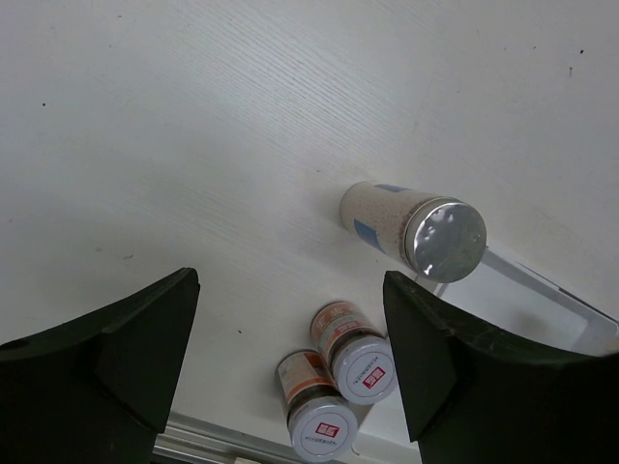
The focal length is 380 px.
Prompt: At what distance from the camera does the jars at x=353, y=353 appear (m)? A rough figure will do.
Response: 0.32

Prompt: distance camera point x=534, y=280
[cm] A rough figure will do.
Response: 45

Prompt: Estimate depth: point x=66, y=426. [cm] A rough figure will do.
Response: 7

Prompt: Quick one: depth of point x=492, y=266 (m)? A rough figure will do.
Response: 0.44

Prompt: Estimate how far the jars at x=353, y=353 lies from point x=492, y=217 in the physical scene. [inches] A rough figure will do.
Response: 9

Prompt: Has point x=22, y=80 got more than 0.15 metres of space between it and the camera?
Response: Yes.

